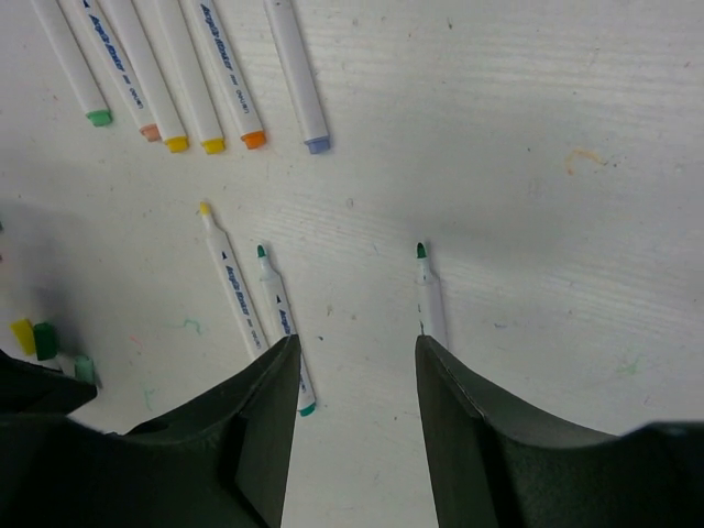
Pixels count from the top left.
The green cap located at <101, 118> is positioned to the gripper's left.
The yellow cap located at <213, 145> is positioned to the gripper's left.
The pen located at <270, 279> is positioned to the gripper's left.
